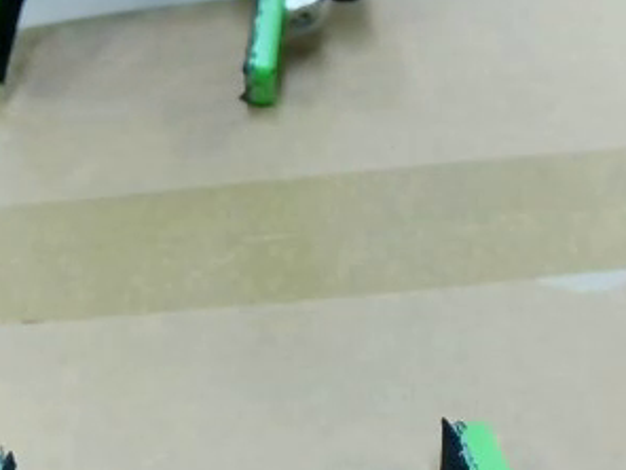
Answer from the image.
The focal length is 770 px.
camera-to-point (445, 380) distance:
16.6 cm.
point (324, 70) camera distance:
24.7 cm.
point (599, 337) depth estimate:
17.0 cm.
